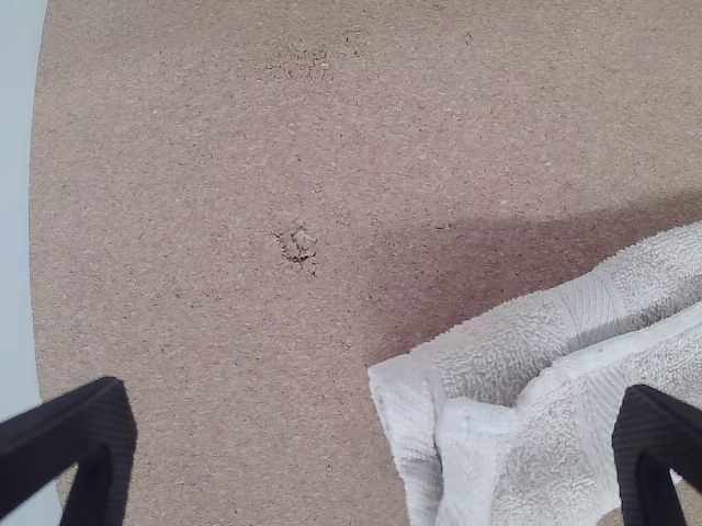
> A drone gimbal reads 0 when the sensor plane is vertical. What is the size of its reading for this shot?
85°
